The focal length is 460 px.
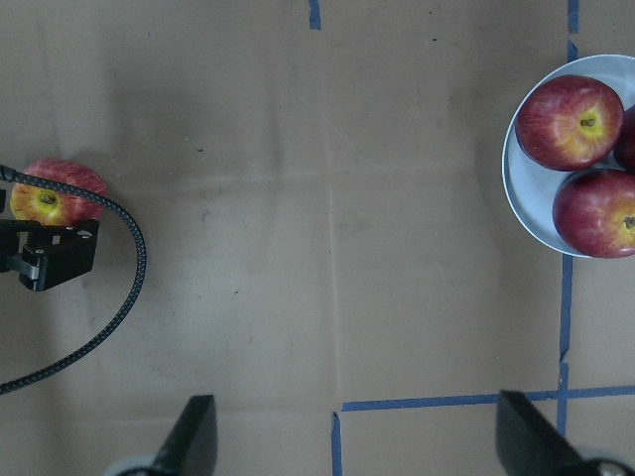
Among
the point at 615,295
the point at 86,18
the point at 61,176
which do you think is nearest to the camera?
the point at 61,176

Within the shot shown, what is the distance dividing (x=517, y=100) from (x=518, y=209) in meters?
0.102

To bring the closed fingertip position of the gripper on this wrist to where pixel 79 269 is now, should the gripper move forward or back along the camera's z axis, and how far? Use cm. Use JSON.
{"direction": "forward", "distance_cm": 20.6}

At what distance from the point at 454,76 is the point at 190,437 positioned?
39.9 centimetres

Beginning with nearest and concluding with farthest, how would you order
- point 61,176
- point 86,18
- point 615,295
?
point 61,176 < point 86,18 < point 615,295

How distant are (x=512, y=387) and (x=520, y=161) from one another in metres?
0.230

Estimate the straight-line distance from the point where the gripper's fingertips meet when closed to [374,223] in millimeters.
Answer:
298

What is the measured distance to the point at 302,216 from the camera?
44.5 centimetres

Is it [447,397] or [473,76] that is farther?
[447,397]

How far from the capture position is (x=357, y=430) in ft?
1.575

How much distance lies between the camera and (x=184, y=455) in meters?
0.113

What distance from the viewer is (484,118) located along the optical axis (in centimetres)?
43.1

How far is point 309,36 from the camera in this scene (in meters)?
0.419

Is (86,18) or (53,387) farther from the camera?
(53,387)

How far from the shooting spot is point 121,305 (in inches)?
18.08

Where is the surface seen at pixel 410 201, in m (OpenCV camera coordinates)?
(0.087, -0.035, 0.443)

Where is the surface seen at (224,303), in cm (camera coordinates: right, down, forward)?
(-9.4, 6.5, 45.8)

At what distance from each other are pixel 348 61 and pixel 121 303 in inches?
12.63

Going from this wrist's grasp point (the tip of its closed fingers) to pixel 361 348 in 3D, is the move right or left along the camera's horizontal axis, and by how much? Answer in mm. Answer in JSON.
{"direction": "right", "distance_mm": 31}

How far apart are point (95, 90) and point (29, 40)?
73 mm

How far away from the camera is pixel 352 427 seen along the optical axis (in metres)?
0.480

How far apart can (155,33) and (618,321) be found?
52.7 centimetres

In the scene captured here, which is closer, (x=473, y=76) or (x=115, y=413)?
(x=473, y=76)

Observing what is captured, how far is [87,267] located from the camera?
0.375m

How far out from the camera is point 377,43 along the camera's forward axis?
420mm

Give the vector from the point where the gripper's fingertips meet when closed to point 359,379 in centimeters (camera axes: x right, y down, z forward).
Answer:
(2.9, 8.7, 31.1)

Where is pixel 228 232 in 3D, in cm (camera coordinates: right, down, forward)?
(-8.8, -0.5, 44.7)
